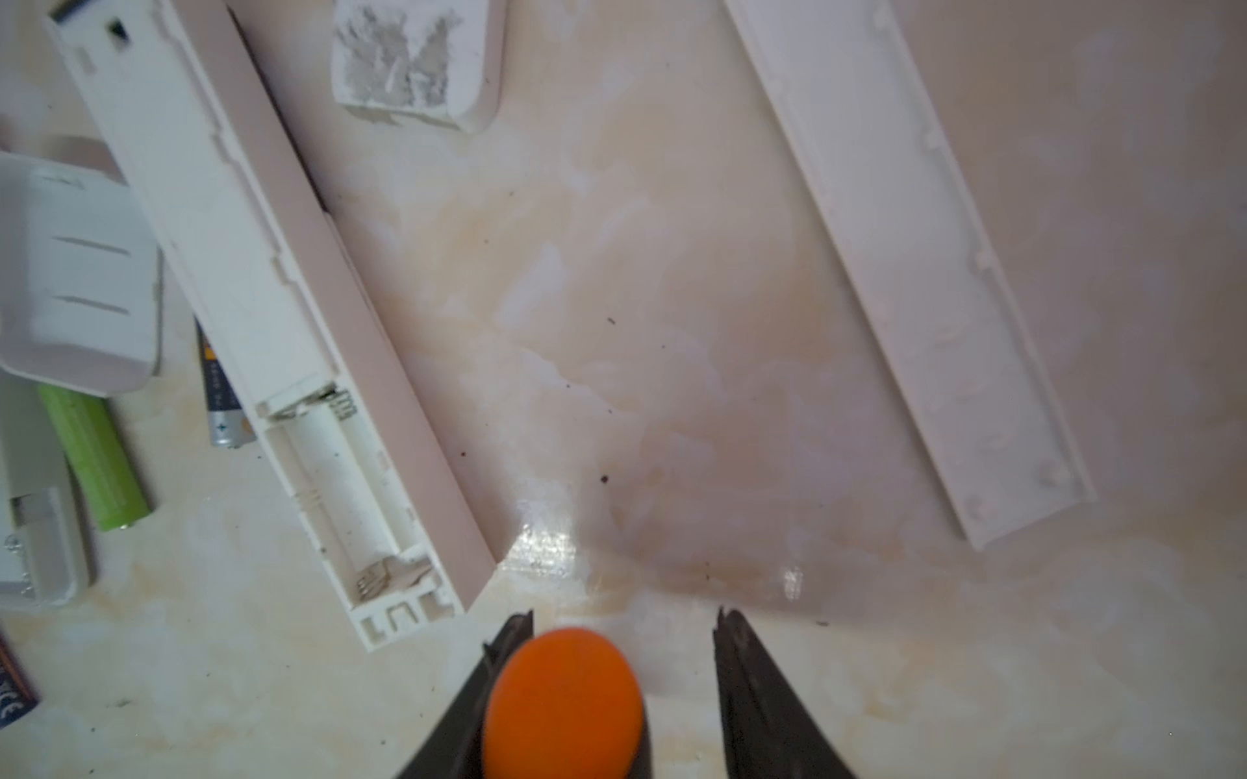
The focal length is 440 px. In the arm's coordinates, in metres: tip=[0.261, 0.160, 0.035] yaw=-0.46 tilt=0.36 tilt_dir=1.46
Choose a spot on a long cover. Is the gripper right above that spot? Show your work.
Long cover: at (905, 257)
Where the gripper would land: (627, 570)
Error right in the picture: about 0.064 m
Error up in the picture: about 0.078 m
Picture right, in the arm's axes = (cos(yaw), sin(yaw)) = (cos(-0.46), sin(-0.46)) = (0.896, -0.444)
Picture up, in the arm's axes = (-sin(yaw), cos(yaw)) = (0.444, 0.896)
Move = error right * picture right + error up * picture up = 0.064 * (0.896, -0.444) + 0.078 * (0.444, 0.896) = (0.092, 0.041) m
New position = tip + move = (0.261, 0.160) + (0.092, 0.041) = (0.353, 0.201) m
Distance to move = sqrt(0.092^2 + 0.041^2) = 0.101 m
Lined up (within 0.02 m)? 0.101 >= 0.02, so no
